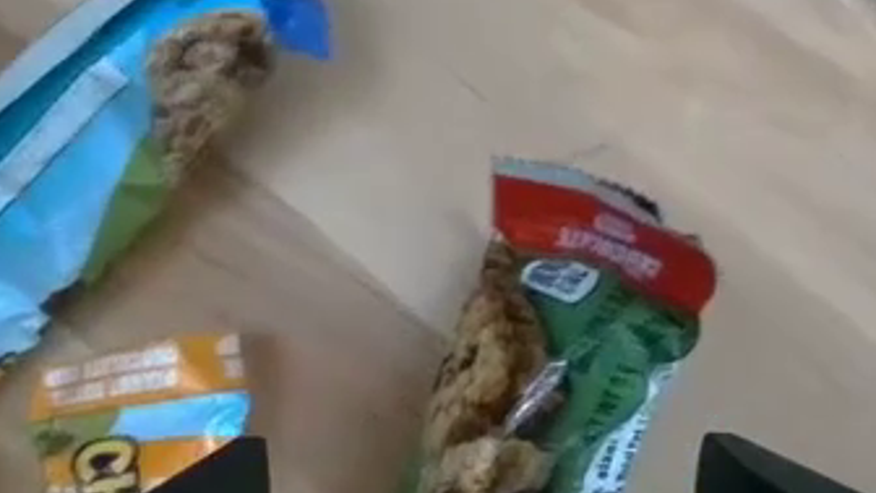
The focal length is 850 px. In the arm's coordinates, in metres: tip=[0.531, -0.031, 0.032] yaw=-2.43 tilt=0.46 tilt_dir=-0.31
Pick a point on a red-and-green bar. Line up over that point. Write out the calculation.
Red-and-green bar: at (499, 478)
Going straight down, the gripper lands at: (500, 455)
Offset right in the picture: about 0.000 m
Offset up in the picture: about -0.003 m
Picture right, in the arm's axes = (cos(yaw), sin(yaw)) = (cos(-2.43), sin(-2.43)) = (-0.757, -0.653)
Picture up, in the arm's axes = (-sin(yaw), cos(yaw)) = (0.653, -0.757)
Move = offset right * picture right + offset up * picture up = 0.000 * (-0.757, -0.653) + (-0.003) * (0.653, -0.757) = (-0.002, 0.002) m
New position = tip + move = (0.531, -0.031) + (-0.002, 0.002) = (0.529, -0.029) m
Length of the move = sqrt((-0.002)^2 + 0.002^2) = 0.003 m
Already lined up (within 0.02 m)? 0.003 < 0.02, so yes
